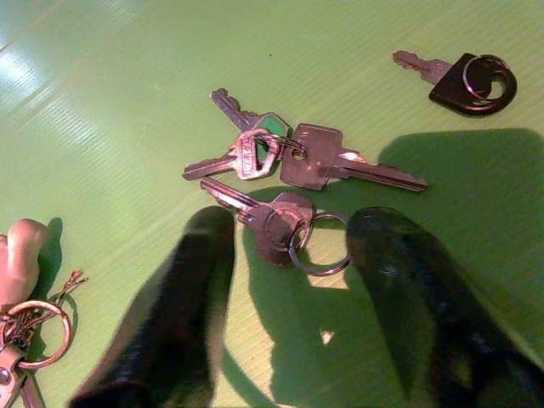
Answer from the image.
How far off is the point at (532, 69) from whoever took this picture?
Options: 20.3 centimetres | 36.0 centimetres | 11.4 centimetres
11.4 centimetres
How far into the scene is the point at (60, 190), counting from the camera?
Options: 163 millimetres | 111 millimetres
163 millimetres
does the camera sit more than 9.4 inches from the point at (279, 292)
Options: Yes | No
No
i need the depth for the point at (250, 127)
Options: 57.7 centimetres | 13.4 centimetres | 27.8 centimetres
13.4 centimetres
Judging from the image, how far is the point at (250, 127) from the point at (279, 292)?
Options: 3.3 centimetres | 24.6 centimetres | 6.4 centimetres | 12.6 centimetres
6.4 centimetres
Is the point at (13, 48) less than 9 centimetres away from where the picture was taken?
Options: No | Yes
No
